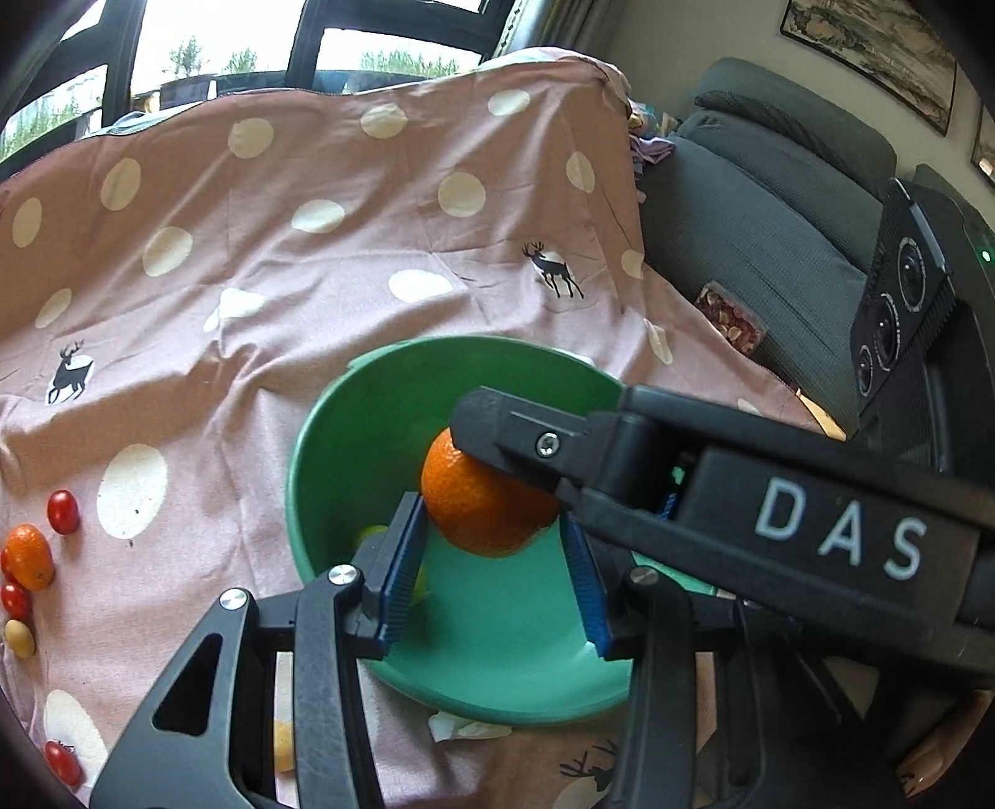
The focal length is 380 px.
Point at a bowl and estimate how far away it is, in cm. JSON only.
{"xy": [324, 405], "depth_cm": 15.8}
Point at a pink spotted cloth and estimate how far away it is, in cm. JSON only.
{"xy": [249, 280], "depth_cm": 29.8}
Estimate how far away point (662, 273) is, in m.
0.58
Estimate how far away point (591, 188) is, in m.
0.50
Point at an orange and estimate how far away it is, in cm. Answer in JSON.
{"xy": [482, 498], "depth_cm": 9.7}
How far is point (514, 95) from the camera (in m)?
0.45
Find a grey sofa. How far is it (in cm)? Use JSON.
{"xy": [765, 206], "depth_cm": 52.5}
